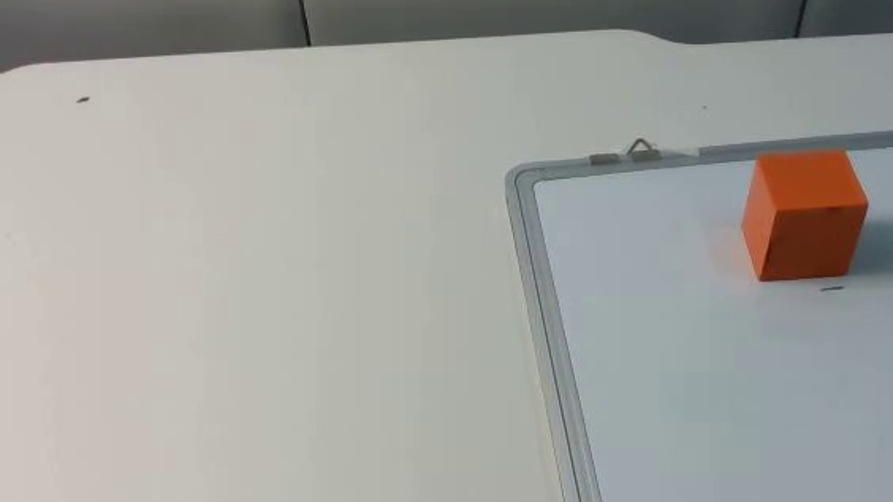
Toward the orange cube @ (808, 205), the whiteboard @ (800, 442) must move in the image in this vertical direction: up.
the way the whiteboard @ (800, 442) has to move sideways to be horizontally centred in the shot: left.
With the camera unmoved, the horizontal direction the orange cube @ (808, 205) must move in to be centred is left.
